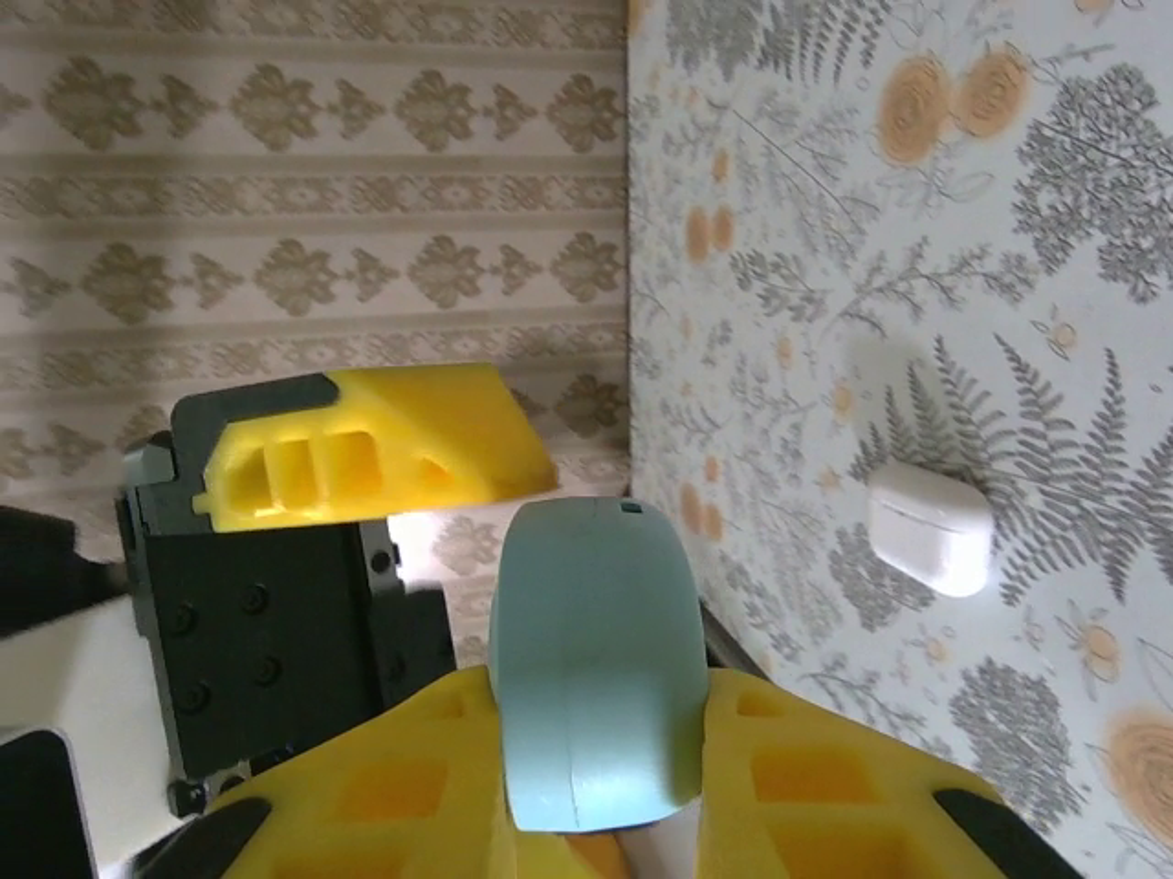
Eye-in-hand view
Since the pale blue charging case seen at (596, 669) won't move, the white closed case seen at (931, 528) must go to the left in the image to meet it.
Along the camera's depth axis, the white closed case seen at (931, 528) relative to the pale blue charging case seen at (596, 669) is farther.
